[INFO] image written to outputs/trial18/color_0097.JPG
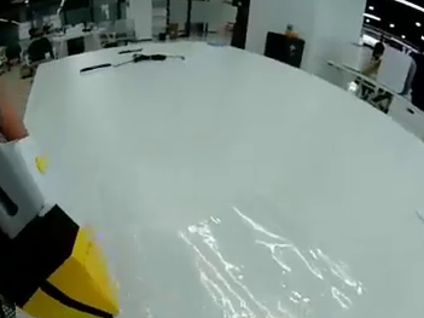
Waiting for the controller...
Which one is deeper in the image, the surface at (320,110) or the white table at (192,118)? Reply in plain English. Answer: The surface at (320,110) is further.
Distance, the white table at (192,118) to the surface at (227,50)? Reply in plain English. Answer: The distance is about 110.1 centimeters.
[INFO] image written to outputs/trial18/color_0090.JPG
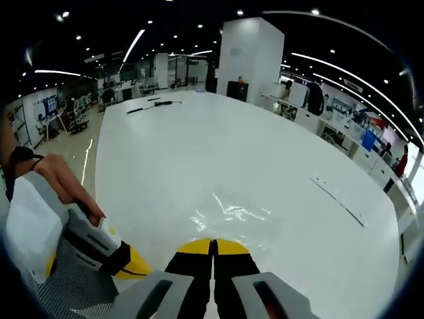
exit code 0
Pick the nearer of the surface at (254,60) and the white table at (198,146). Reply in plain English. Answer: Going with the white table at (198,146).
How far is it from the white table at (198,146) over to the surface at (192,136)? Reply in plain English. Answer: I get 8.4 centimeters.
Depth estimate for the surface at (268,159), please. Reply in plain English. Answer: Roughly 44.9 centimeters.
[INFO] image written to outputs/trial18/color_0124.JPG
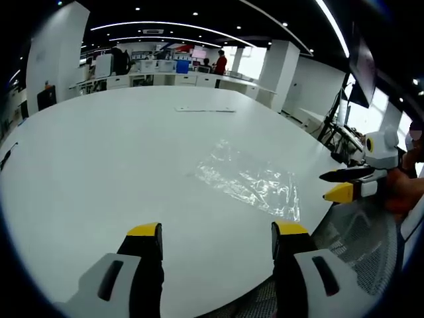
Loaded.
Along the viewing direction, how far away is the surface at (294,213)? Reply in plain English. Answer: It's about 24.7 centimeters away.
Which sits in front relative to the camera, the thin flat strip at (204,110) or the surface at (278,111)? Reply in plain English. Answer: The thin flat strip at (204,110) is closer to the camera.
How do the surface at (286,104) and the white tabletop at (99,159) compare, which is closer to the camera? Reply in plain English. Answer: The white tabletop at (99,159), I think.
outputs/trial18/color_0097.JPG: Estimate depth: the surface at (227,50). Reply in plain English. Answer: About 141.6 centimeters from the camera.
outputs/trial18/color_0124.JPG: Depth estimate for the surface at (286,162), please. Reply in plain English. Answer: It's about 40.2 centimeters away.
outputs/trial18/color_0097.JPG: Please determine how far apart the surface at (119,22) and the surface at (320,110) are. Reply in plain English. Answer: 545.1 centimeters or so.
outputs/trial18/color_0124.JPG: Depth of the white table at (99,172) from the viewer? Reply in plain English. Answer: 21.7 centimeters from the camera.
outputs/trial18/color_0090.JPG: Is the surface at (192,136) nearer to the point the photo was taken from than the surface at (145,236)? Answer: nope
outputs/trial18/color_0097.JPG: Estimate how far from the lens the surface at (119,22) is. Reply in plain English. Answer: The camera is 473.9 centimeters from the surface at (119,22).
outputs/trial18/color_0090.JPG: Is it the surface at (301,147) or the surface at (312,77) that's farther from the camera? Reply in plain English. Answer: The surface at (312,77) is more distant.
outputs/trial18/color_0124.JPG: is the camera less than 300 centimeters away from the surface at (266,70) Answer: nope
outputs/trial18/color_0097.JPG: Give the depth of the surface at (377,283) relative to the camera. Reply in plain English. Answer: That's 21.9 centimeters.
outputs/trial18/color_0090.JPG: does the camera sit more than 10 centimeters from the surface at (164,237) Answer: yep
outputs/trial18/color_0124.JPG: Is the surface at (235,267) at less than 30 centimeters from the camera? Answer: yep
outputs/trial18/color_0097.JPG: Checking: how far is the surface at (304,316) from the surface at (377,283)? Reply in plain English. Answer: Best guess: 11.4 centimeters.
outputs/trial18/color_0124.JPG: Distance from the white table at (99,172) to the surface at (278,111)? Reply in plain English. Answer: That's roughly 509.1 centimeters.
